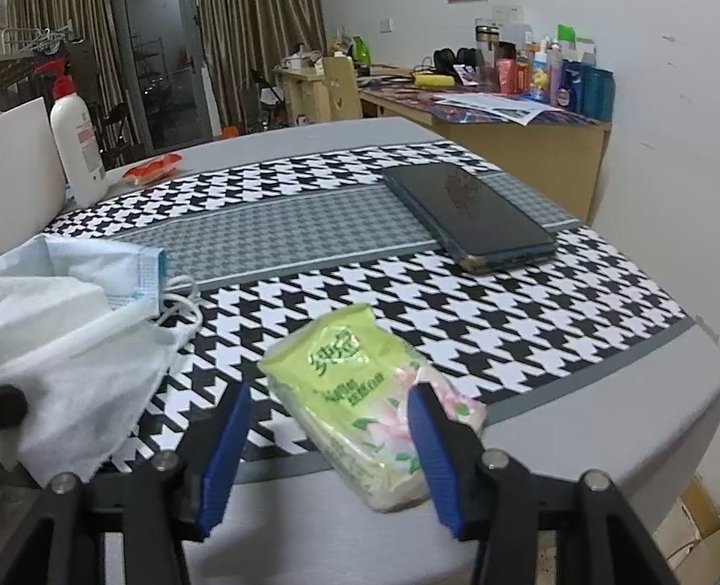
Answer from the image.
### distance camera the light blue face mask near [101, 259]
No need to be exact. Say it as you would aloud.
seventeen centimetres

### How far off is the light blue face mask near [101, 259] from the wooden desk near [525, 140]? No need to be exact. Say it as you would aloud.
seventy-nine centimetres

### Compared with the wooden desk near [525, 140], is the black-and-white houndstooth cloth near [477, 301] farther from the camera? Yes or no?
no

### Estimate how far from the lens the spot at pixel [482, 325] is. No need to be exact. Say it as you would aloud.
eighteen centimetres

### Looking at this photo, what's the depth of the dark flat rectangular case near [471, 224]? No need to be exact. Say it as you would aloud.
twenty-three centimetres

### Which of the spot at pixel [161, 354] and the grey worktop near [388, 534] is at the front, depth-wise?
the grey worktop near [388, 534]

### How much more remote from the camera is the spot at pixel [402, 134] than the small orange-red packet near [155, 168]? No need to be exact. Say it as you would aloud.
eleven centimetres

